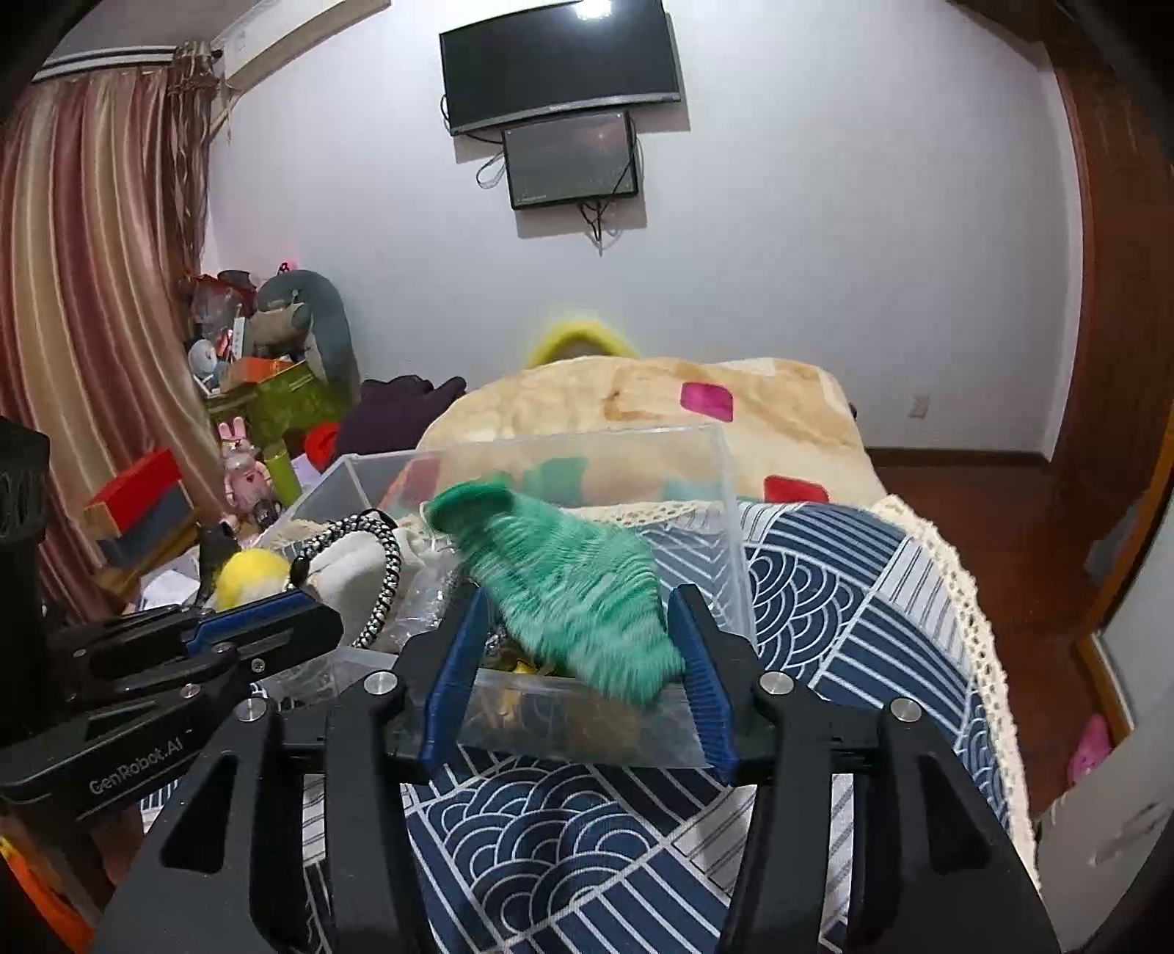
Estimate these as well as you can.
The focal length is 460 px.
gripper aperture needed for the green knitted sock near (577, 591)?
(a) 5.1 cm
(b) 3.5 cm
a
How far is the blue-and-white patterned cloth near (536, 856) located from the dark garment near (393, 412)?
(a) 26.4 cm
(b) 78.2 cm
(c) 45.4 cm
b
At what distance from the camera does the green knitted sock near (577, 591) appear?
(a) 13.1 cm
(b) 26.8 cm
a
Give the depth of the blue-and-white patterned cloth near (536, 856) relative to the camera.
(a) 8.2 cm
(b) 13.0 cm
b
